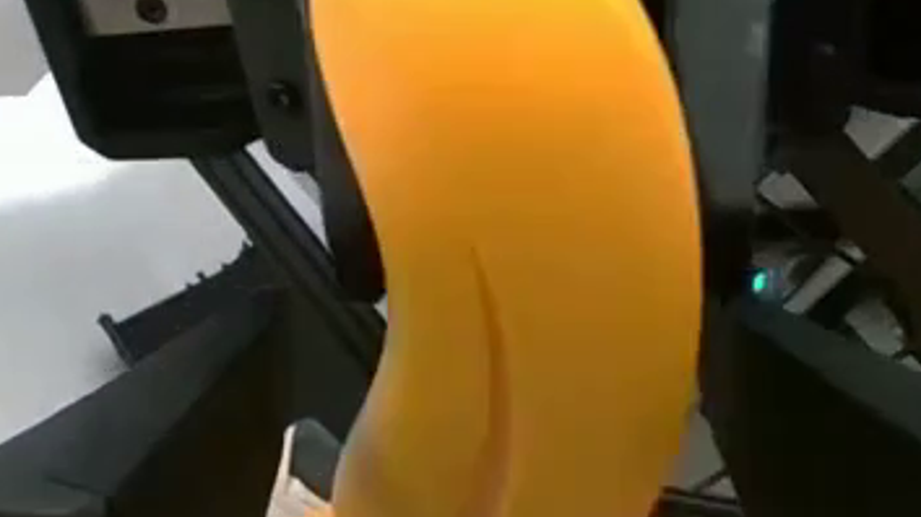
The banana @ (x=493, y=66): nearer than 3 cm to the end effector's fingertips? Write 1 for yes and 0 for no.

0

